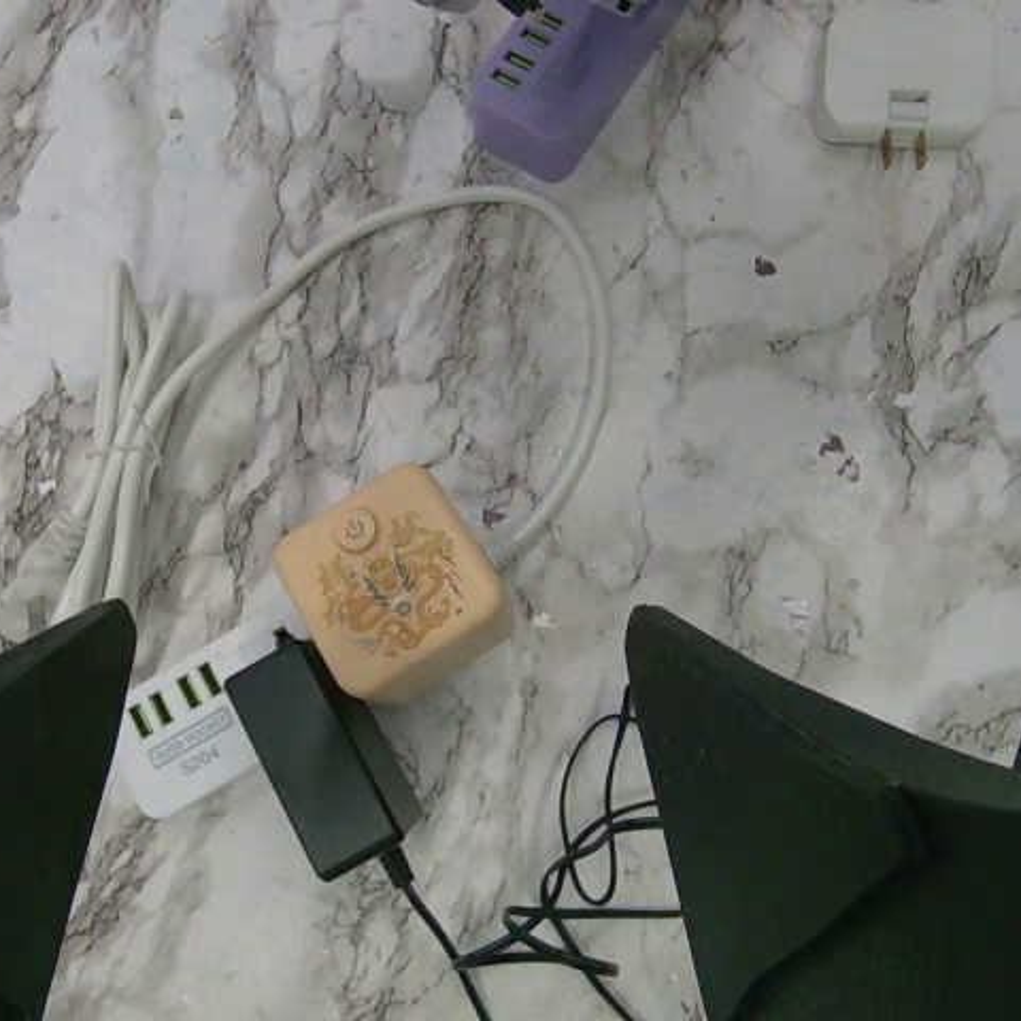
Q1. From the camera's perspective, is 'to the right of the purple power strip seen at x=562, y=69' a wrong description of where the black adapter is?
a: yes
b: no
A1. a

Q2. If this image were projected onto a see-through screen, is the black adapter on the right or left for viewers behind the screen?
a: right
b: left
A2. a

Q3. If the purple power strip seen at x=562, y=69 slid steadily rightward across the picture while the white power strip seen at x=183, y=743 stayed put, would their side-to-side gap shrink at first?
a: no
b: yes
A3. a

Q4. To crop the white power strip seen at x=183, y=743 out of the photo while keeping the purple power strip seen at x=562, y=69, which edge should you trim from: top or bottom?
a: bottom
b: top
A4. a

